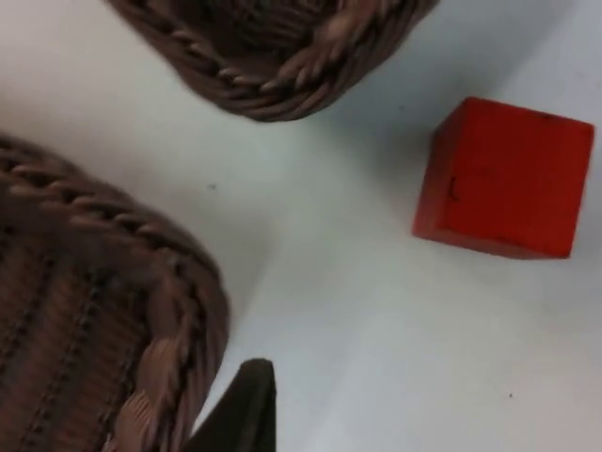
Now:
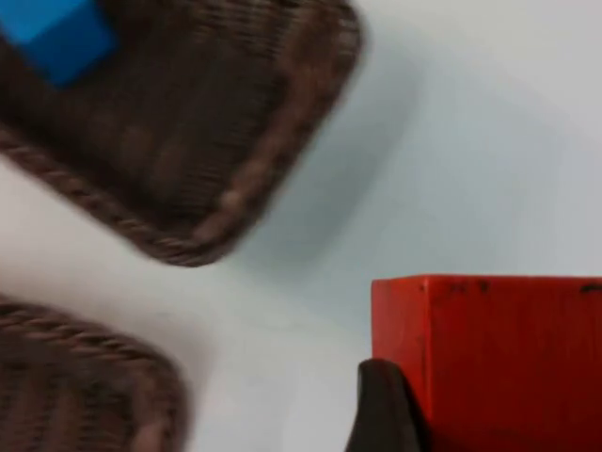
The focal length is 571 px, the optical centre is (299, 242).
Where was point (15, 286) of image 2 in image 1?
[7, 120]
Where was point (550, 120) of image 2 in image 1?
out of view
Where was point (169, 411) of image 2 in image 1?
[195, 331]
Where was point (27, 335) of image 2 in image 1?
[8, 190]
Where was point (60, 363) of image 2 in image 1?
[57, 235]
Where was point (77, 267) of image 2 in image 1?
[92, 104]
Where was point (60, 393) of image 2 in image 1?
[55, 274]
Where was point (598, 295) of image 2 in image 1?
on the gripper
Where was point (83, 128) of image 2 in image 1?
out of view
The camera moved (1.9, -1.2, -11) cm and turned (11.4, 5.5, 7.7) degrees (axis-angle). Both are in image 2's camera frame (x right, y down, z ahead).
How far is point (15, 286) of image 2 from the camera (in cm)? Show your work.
Same point in image 1: (7, 120)
Lens distortion: small
Without the rotation = (7, 120) rotated by (-11.4, -5.5, -7.7) degrees = (-67, 277)
Parallax in x = -67 - 15 = -82 px
Pixels from centre = -67 - 299 = -366 px
Depth = (focal length * move right - pixels from centre * move ahead) / parallax = (571 * 1.9 - (-366) * (-11)) / (-82) = (1084.9 - 4026) / (-82) = -2941.1 / (-82) = 35.9 cm
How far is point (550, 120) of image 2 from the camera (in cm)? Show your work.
Same point in image 1: out of view, so can't triangulate
Estimated depth: about 40.9 cm
